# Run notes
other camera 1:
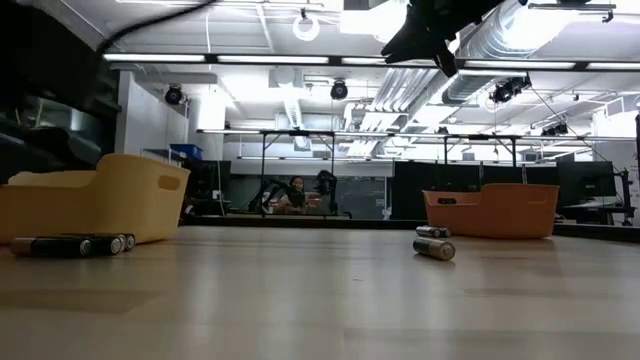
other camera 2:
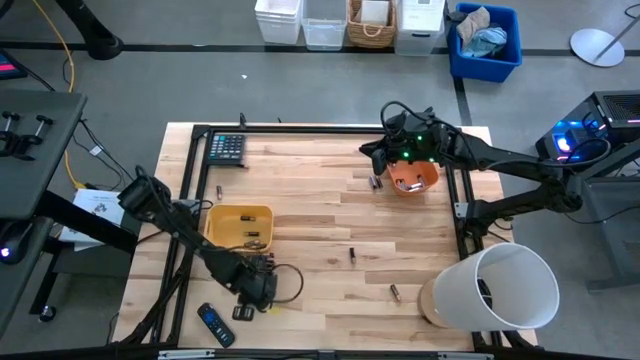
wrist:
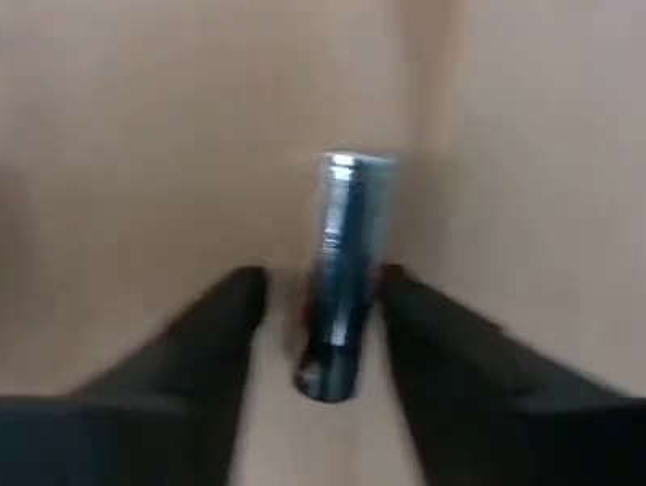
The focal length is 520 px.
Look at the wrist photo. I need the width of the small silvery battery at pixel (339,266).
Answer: 1.2 centimeters
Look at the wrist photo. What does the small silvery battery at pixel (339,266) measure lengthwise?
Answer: 4.5 centimeters
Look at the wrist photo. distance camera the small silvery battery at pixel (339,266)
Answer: 9.0 centimeters
